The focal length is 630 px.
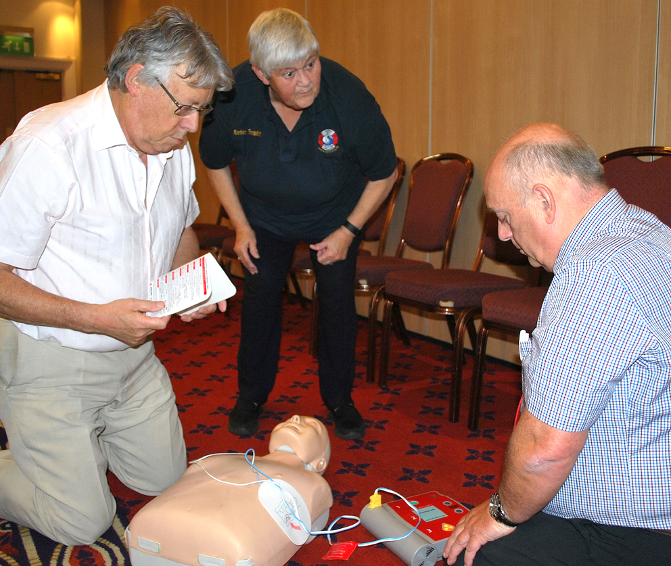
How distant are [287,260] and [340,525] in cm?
110

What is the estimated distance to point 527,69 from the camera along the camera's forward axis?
324 cm

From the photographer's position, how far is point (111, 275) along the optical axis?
1761mm

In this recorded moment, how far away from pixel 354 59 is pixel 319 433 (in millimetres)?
3171

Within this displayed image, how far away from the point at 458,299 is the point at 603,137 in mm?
1033

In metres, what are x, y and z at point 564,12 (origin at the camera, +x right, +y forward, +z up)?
(1.10, 3.03, 1.30)

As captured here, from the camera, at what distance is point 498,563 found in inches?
48.8

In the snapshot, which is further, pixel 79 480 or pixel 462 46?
pixel 462 46

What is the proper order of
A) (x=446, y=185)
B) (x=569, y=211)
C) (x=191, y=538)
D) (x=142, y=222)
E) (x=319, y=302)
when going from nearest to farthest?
(x=569, y=211) < (x=191, y=538) < (x=142, y=222) < (x=319, y=302) < (x=446, y=185)

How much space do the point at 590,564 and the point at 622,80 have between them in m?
2.33

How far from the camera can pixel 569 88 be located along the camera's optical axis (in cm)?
304

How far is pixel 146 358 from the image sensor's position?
201 cm

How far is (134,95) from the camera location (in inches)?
64.2

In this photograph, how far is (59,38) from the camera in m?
9.22

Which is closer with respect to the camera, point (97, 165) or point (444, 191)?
point (97, 165)

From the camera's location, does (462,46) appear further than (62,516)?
Yes

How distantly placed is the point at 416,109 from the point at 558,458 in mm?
3224

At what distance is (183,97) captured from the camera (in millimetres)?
1634

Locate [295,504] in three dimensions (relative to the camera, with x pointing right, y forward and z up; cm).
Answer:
(-11, 168, -59)

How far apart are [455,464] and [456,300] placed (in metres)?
0.75

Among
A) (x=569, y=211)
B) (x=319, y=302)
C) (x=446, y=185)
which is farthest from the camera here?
(x=446, y=185)

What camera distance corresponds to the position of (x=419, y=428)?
106 inches

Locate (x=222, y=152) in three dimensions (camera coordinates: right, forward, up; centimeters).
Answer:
(-44, 249, 52)
